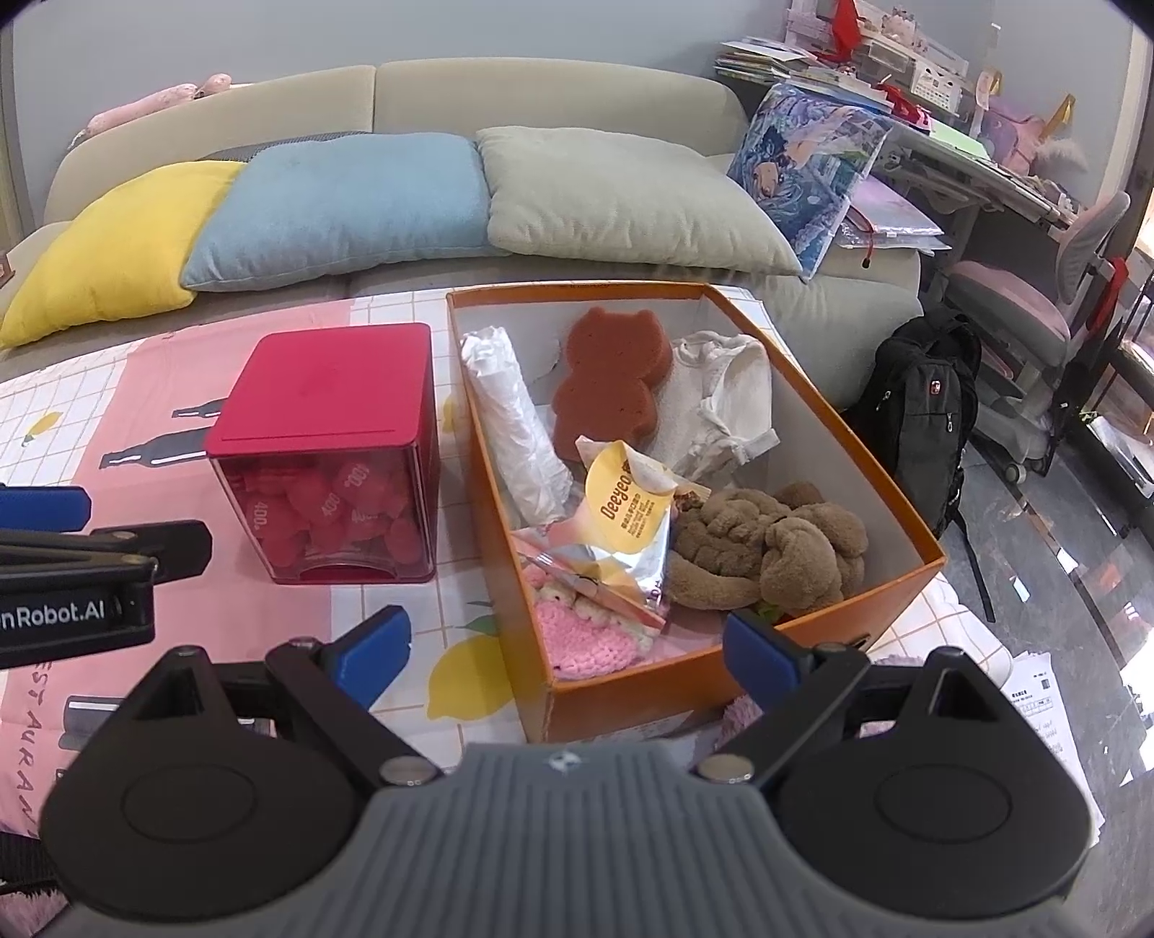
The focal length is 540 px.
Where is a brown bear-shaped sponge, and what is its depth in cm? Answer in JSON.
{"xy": [606, 383], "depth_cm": 37.4}
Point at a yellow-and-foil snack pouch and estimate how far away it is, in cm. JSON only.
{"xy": [628, 520], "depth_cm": 27.7}
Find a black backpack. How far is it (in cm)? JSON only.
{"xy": [917, 412], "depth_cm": 76.7}
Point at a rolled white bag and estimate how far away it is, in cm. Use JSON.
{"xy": [513, 426], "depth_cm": 28.5}
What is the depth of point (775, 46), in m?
1.041
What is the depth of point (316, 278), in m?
0.634
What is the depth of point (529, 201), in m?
0.611
